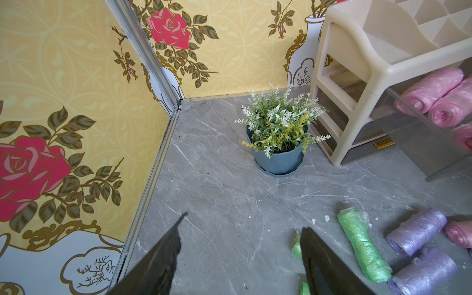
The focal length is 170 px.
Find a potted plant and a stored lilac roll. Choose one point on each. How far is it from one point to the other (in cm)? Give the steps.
Potted plant: at (277, 121), depth ≈ 29.4 cm
Stored lilac roll: at (415, 231), depth ≈ 29.3 cm
Offset across the image ≈ 30.7 cm
Depth offset = 29.4 - 29.3 = 0.1 cm
Distance = √(offset across the image² + depth offset²) = √(30.7² + 0.1²) = 30.7 cm
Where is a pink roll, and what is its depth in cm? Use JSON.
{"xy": [430, 86], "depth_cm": 25.0}
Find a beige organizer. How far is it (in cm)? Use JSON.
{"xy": [392, 40], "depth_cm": 28.0}
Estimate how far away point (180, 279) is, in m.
0.340
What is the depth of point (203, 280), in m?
0.333
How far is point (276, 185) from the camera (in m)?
0.417
